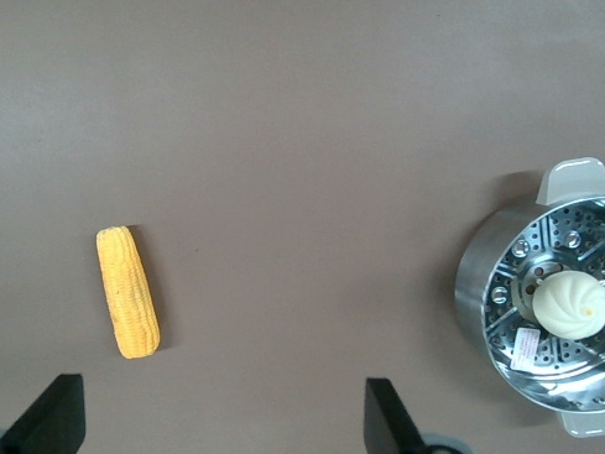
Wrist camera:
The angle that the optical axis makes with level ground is 80°.
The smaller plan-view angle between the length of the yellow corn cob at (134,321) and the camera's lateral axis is 80°.
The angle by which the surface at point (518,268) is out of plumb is 88°.
